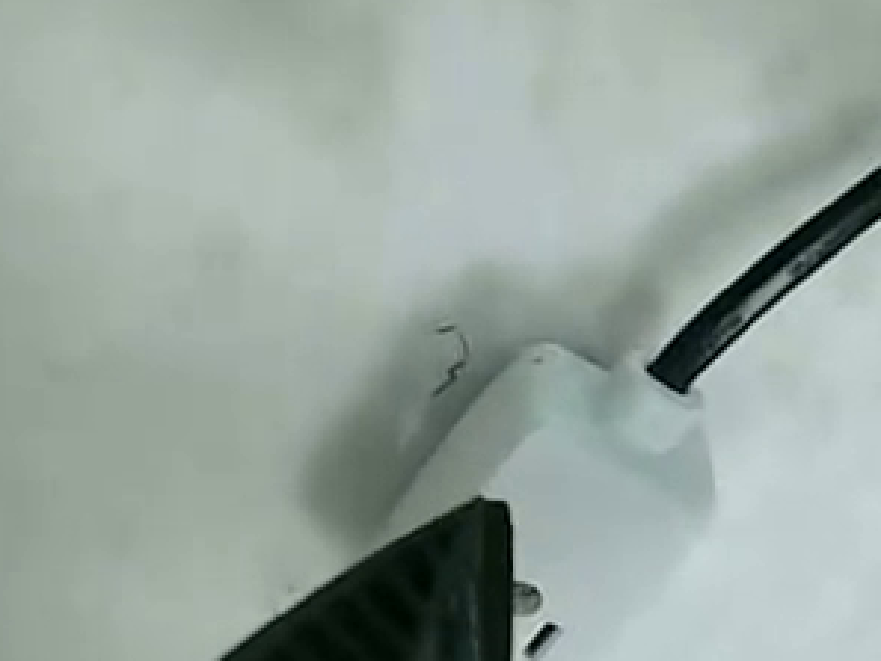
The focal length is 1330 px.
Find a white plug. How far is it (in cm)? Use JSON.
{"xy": [594, 454], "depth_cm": 15.1}
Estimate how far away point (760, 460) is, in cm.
17.2
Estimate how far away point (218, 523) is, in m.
0.183
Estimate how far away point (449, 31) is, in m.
0.142
